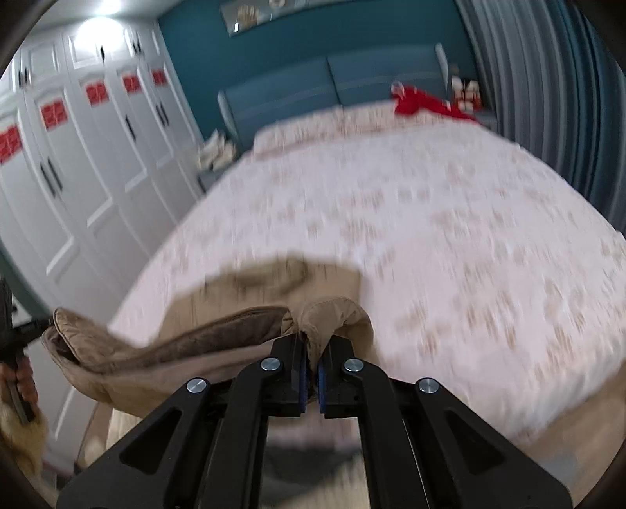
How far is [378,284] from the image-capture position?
451 mm

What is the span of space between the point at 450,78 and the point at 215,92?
2.036m

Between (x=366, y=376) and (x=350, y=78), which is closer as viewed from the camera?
(x=366, y=376)

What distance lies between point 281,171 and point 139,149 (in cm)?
118.0

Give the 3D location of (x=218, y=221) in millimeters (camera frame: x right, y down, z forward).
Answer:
(-380, -133, 922)

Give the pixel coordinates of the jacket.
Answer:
(250, 290)

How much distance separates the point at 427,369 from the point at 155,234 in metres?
1.790

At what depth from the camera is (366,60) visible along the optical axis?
136.3cm

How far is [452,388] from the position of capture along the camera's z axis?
25.5 cm

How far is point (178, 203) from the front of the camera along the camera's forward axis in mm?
1745

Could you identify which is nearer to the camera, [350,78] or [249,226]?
[249,226]

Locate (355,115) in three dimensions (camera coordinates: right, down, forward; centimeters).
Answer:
(28.0, -89.5, 136.4)

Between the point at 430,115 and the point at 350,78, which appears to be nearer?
the point at 430,115

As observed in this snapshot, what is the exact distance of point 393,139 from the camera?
3.717 feet

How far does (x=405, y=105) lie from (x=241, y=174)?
1135 millimetres

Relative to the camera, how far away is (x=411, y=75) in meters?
1.341

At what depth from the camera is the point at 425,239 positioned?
50.3 cm

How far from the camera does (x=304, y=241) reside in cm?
63.7
